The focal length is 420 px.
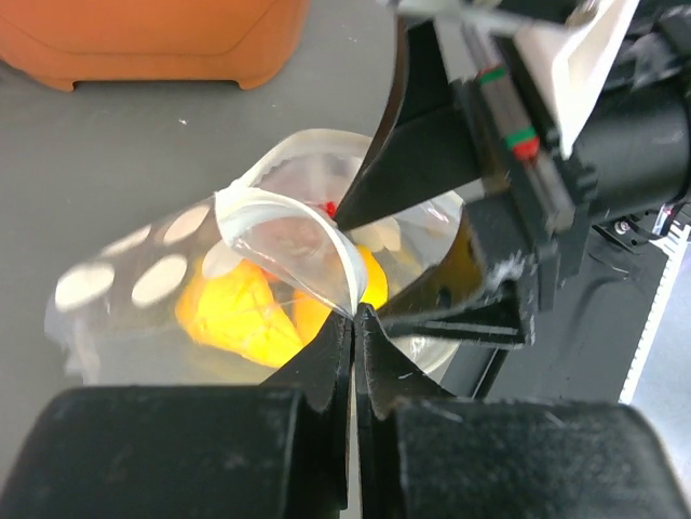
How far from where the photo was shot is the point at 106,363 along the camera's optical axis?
0.966ft

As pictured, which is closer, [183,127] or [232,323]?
[232,323]

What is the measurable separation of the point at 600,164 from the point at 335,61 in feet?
1.08

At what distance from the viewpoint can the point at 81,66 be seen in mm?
294

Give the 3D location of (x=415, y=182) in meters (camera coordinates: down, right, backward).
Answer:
(-0.036, 0.030, -0.195)

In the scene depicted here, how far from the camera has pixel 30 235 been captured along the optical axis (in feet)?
0.99

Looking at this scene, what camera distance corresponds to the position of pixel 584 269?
0.41m

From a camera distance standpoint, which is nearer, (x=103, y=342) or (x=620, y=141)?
(x=620, y=141)

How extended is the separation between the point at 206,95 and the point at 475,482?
38.8 cm

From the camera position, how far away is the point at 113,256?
1.013 feet

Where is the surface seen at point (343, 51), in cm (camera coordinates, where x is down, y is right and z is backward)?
(-20.0, -0.7, -40.2)

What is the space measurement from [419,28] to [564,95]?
59mm

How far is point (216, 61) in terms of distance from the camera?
310 mm

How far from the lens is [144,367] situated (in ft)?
0.97

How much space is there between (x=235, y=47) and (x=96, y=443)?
1.050 feet

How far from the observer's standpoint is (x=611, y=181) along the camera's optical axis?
126mm

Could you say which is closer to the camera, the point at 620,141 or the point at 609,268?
the point at 620,141

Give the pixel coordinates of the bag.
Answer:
(152,284)
